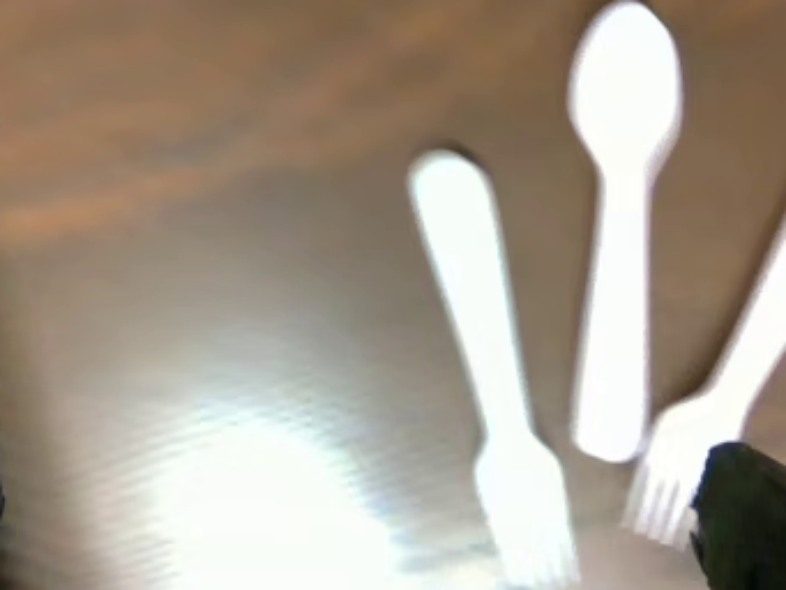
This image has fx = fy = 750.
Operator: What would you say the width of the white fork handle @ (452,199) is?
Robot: 2.4 cm.
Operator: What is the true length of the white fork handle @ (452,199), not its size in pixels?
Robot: 10.7 cm.
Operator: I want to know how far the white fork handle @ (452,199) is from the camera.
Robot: 26.9 cm.
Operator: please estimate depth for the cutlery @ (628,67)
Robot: 25.7 cm.
